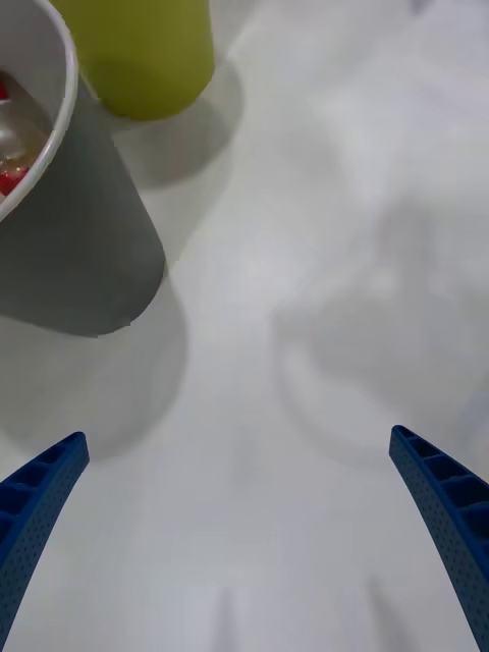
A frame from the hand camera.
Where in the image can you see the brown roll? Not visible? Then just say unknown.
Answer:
unknown
Do you have the gray bin in sight? (Y/N)
Answer:
Y.
